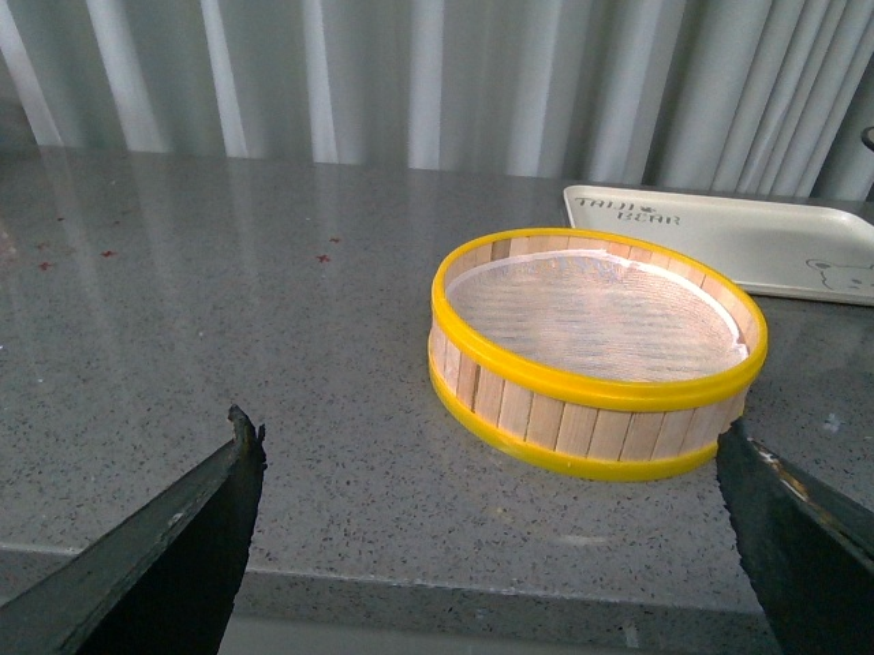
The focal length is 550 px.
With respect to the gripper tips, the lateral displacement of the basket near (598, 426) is 7.8 cm to the right.
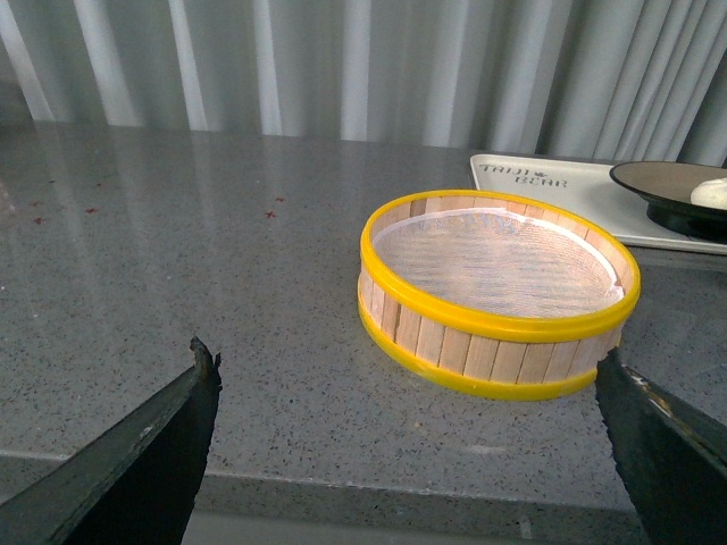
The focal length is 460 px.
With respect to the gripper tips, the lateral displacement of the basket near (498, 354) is 7.8 cm to the right.
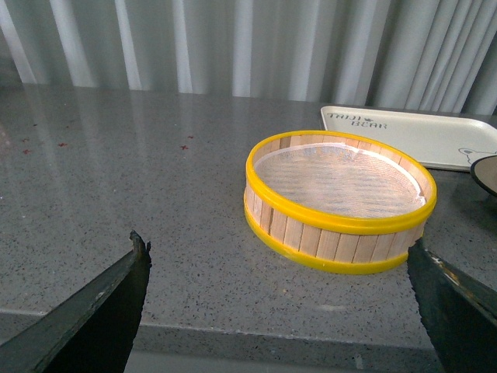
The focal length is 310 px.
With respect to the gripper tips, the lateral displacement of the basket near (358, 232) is 9.2 cm to the right.
